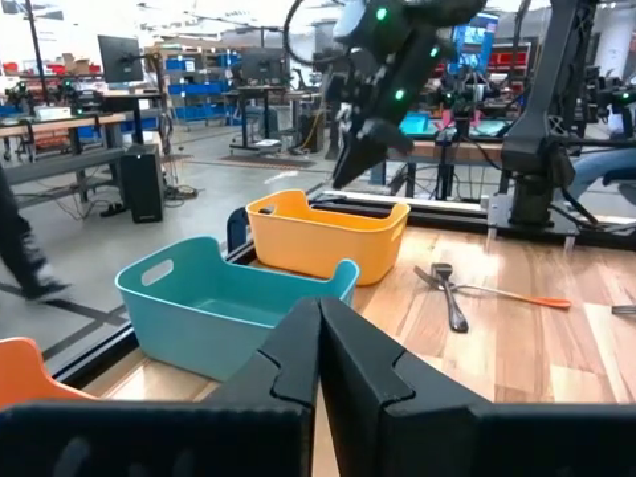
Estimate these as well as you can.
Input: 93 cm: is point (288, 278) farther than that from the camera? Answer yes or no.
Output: No
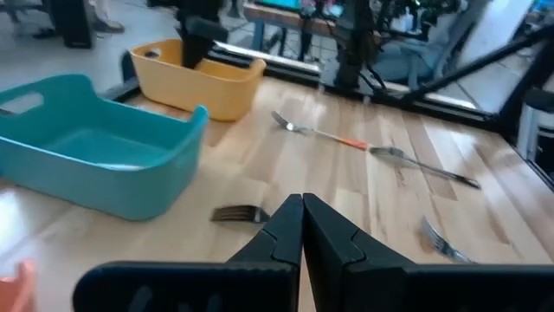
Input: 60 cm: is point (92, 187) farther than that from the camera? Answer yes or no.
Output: No
